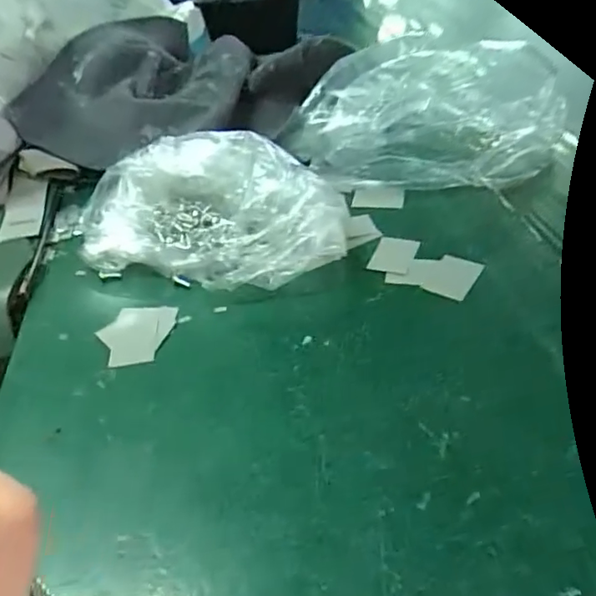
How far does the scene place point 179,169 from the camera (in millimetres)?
345

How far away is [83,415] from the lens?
0.25 metres

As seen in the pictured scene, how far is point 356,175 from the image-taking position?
37.3cm

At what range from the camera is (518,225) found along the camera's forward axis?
33.3cm

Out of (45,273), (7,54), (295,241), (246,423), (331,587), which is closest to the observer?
(331,587)

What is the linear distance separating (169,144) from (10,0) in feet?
0.70

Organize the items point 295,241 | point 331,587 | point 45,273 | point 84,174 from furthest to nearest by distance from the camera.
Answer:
point 84,174
point 45,273
point 295,241
point 331,587

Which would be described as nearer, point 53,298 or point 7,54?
point 53,298

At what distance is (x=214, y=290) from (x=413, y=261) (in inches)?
4.28

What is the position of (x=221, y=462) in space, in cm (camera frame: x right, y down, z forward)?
(-3.0, 6.5, 22.6)

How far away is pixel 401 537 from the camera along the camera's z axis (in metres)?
0.20

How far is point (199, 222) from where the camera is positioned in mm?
335

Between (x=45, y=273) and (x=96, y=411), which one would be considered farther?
(x=45, y=273)

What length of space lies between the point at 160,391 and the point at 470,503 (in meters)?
0.14

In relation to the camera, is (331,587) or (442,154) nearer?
(331,587)

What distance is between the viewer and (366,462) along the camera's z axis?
218mm

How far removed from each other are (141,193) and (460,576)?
0.26 m

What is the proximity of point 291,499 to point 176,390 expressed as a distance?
0.08 m

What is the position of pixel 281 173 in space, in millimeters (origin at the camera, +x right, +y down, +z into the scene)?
(-9, -71, 323)

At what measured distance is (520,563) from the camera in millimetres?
185

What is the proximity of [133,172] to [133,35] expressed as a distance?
0.678 ft

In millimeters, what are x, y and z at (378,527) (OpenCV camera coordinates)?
(28, 79, 197)

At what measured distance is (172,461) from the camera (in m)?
0.23
